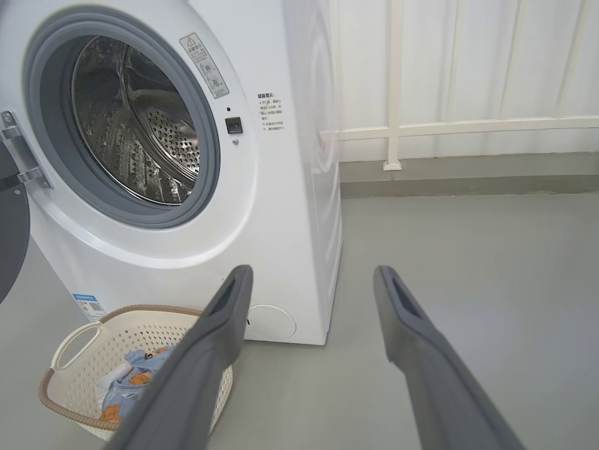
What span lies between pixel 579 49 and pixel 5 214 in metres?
1.520

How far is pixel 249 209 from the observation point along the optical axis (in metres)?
0.471

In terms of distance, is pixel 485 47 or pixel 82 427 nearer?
pixel 82 427

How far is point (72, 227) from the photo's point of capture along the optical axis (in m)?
0.575

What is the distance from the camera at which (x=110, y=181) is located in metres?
0.578

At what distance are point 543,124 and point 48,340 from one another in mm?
1597

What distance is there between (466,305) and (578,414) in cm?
26.2

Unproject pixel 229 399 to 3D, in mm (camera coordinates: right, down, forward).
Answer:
(-127, 314, 558)

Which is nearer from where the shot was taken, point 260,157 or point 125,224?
point 260,157

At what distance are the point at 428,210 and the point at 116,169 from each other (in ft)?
3.055

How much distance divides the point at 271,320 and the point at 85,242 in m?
0.380

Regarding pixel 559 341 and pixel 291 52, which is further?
pixel 559 341

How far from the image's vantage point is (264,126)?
0.397 metres

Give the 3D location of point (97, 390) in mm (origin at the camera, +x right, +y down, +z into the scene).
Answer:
(-362, 296, 546)

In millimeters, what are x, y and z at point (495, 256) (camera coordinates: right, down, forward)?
(519, 84, 811)

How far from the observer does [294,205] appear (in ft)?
1.469

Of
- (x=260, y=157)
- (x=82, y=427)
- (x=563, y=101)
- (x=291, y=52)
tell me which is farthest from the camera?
(x=563, y=101)

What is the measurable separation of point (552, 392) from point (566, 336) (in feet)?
0.472

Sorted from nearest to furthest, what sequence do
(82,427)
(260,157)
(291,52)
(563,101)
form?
(291,52)
(260,157)
(82,427)
(563,101)

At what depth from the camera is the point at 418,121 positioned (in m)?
1.143

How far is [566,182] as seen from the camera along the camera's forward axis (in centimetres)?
104.1

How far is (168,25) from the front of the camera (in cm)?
37.2

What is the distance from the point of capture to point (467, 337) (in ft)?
1.994
